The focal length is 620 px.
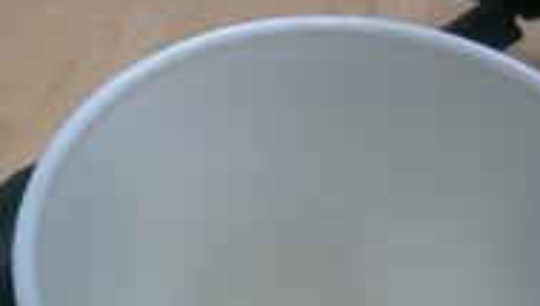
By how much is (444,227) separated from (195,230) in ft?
0.12

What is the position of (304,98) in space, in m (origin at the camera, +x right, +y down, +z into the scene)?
(0.005, -0.008, 0.091)

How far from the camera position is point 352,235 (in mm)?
102

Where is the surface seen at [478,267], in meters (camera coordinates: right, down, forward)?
(0.031, 0.017, 0.092)

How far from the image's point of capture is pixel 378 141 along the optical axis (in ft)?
0.31

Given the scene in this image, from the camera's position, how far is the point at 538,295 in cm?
8.3

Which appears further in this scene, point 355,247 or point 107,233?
point 355,247

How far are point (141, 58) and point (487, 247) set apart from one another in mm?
244

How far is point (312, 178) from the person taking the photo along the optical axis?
97 millimetres

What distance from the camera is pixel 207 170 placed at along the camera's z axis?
92mm

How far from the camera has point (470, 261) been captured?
93 millimetres

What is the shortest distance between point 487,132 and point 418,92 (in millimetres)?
11

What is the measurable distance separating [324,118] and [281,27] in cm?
1.5

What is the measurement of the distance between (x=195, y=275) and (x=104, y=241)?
2.2cm

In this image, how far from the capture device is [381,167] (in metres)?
0.10

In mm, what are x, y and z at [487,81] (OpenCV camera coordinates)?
(29, -9, 83)

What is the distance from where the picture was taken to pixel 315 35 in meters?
0.09

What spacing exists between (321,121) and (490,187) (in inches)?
1.01

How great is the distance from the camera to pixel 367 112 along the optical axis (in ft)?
0.30

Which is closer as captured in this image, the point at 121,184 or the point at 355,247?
the point at 121,184
